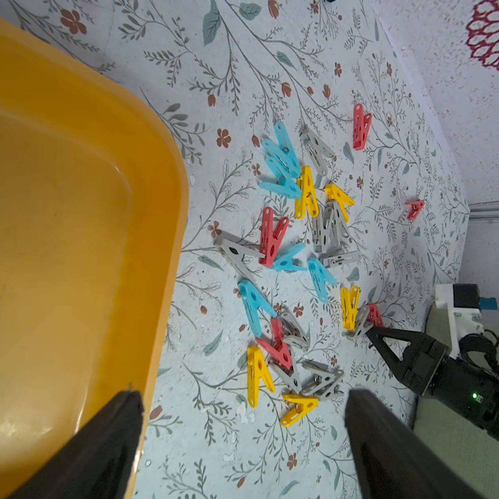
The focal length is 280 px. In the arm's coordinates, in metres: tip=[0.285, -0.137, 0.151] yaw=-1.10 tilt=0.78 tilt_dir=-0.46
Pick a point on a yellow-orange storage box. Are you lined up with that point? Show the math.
Yellow-orange storage box: at (0, 216)
Where the gripper would land if lowered straight down: (159, 336)
Gap right in the image: about -0.071 m
Gap up in the image: about 0.066 m
Image right, in the arm's axes = (cos(yaw), sin(yaw)) = (cos(-1.10), sin(-1.10)) = (0.454, -0.891)
Image up, in the arm's axes = (-sin(yaw), cos(yaw)) = (0.891, 0.454)
Move = gap right * image right + gap up * image up = -0.071 * (0.454, -0.891) + 0.066 * (0.891, 0.454) = (0.027, 0.093) m
Target = tip + move = (0.285, -0.137) + (0.027, 0.093) = (0.312, -0.044) m
Distance to move = sqrt(0.027^2 + 0.093^2) = 0.097 m
Lined up (within 0.02 m)? 0.097 >= 0.02, so no
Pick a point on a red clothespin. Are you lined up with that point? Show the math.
Red clothespin: at (374, 313)
Where the gripper would land if lowered straight down: (159, 336)
Gap right in the image: about 0.370 m
Gap up in the image: about -0.062 m (measured parallel to the ground, though from here the point appears above the landing spot)
Image right, in the arm's axes = (cos(yaw), sin(yaw)) = (cos(-1.10), sin(-1.10)) = (0.454, -0.891)
Image up, in the arm's axes = (-sin(yaw), cos(yaw)) = (0.891, 0.454)
Move = gap right * image right + gap up * image up = 0.370 * (0.454, -0.891) + (-0.062) * (0.891, 0.454) = (0.113, -0.358) m
Target = tip + move = (0.285, -0.137) + (0.113, -0.358) = (0.398, -0.495) m
Distance to move = sqrt(0.113^2 + (-0.358)^2) = 0.375 m
Lined up (within 0.02 m)? 0.375 >= 0.02, so no
